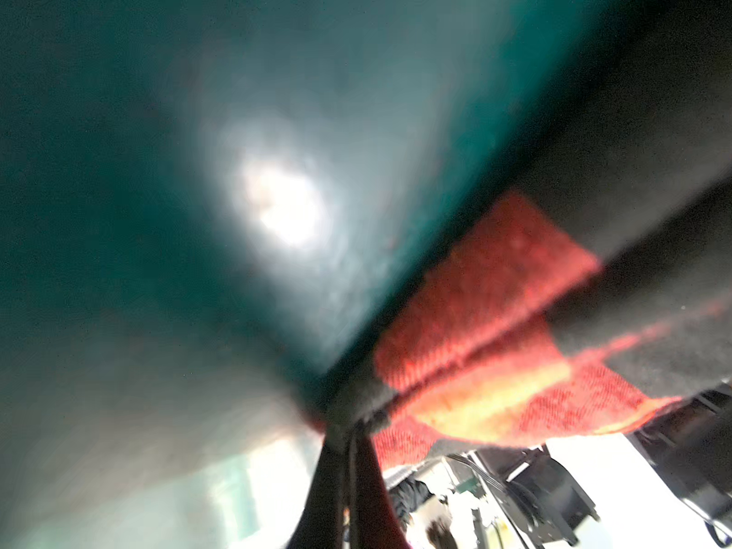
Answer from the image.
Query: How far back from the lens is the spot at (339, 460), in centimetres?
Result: 7.9 cm.
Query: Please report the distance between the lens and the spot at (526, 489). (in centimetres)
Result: 42.5 cm.
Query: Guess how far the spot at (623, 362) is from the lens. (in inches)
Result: 3.6 in.
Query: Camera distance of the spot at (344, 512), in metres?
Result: 0.070 m.
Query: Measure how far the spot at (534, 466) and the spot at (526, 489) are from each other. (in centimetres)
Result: 3.2 cm.
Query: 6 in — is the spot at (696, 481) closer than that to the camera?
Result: No.
